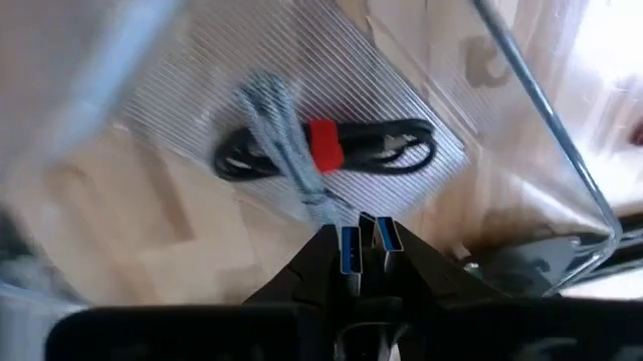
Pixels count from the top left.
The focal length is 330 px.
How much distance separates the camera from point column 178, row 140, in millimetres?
194 millimetres
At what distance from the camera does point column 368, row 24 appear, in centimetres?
18.0 centimetres
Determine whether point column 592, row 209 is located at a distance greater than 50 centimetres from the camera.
nope
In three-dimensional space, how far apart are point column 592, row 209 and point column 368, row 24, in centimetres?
29.3 centimetres
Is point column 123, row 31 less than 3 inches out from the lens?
nope
